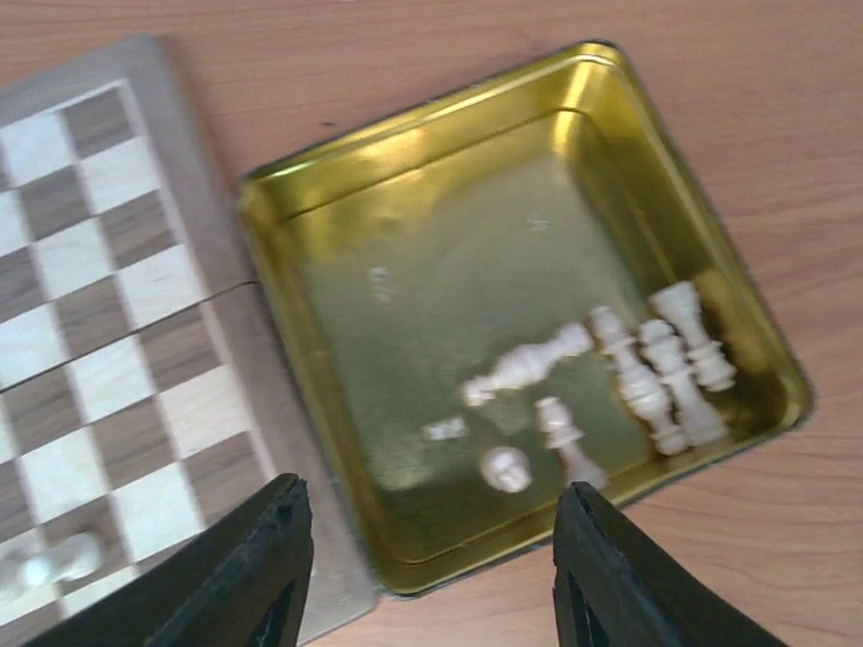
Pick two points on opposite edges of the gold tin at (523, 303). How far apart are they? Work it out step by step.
True span ≈ 17.0 cm
Endpoints: (303, 396), (720, 221)
Apparent span = sqrt((720 - 303)^2 + (396 - 221)^2) = 452 px
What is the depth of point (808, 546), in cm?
22.2
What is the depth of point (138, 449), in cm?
21.4
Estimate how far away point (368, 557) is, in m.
0.196
